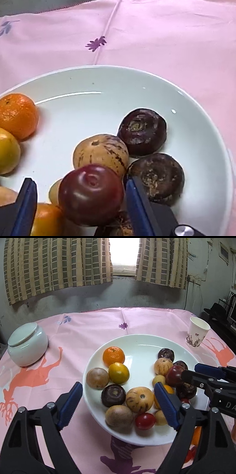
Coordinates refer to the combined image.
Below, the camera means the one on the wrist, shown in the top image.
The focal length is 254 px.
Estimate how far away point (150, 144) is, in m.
0.190
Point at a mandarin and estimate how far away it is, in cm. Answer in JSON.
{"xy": [16, 115], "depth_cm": 23.1}
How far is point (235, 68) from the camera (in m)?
0.240
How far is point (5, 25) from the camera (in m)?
0.464
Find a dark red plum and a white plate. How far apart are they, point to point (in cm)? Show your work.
Dark red plum: pixel (91, 200), depth ≈ 14.0 cm
White plate: pixel (86, 107), depth ≈ 25.2 cm
Gap in the image plane ≈ 5.8 cm
Depth gap = 25.2 - 14.0 = 11.2 cm
Straight-line distance = √(gap in the image plane² + depth gap²) = √(5.8² + 11.2²) = 12.6 cm
